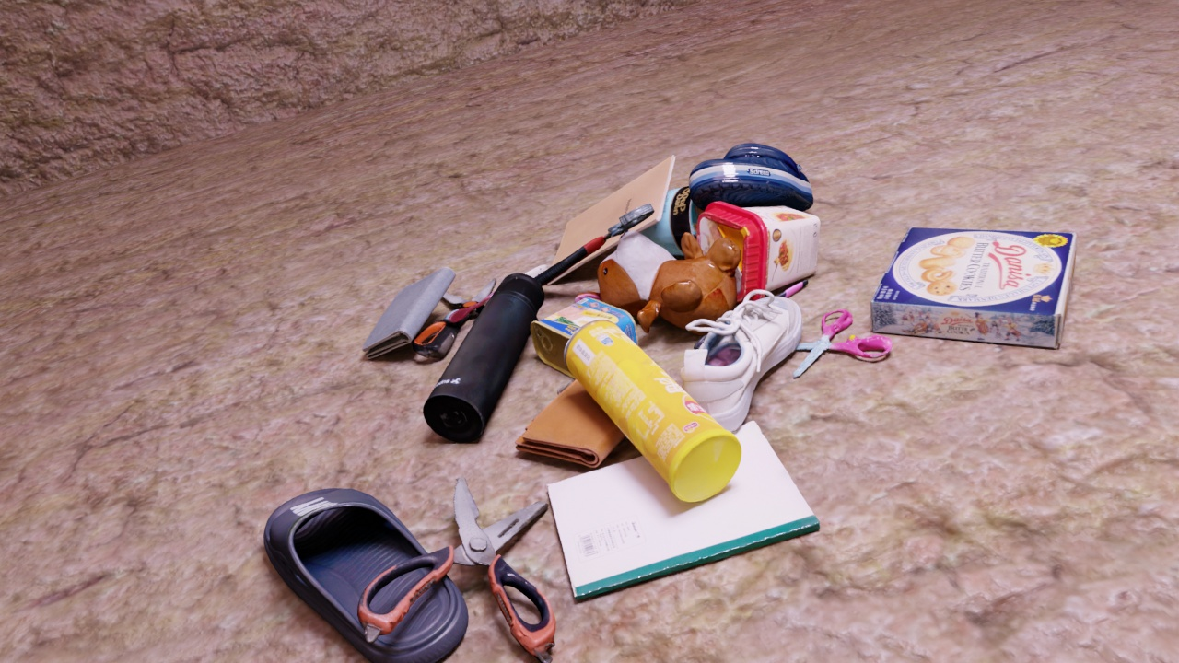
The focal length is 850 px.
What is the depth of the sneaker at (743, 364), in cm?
87.2
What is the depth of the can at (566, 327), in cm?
98.6
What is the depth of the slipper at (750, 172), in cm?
112.1
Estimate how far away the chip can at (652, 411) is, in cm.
78.9
